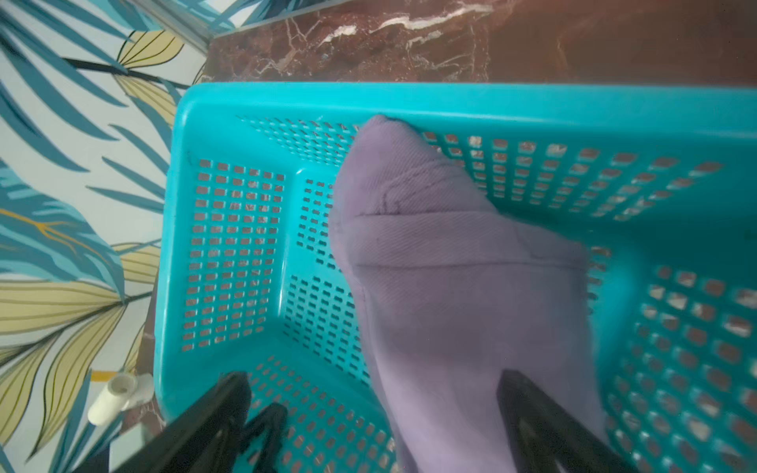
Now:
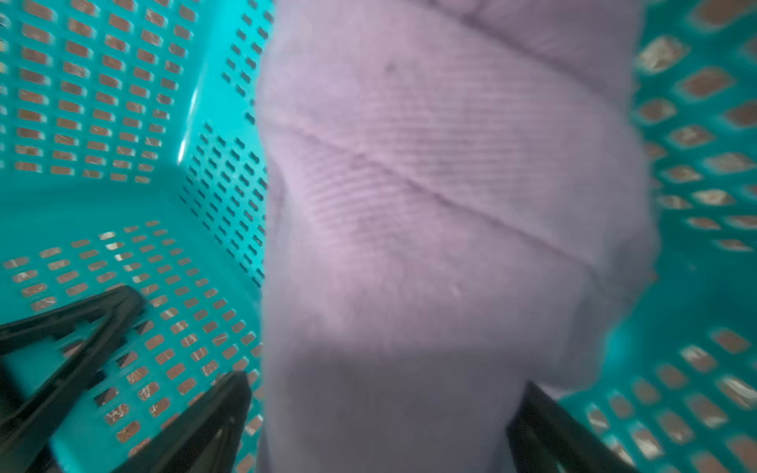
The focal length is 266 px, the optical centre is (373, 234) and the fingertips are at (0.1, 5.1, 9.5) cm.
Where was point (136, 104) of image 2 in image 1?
[244, 281]
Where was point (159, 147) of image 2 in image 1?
[267, 303]
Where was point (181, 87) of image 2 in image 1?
[275, 260]
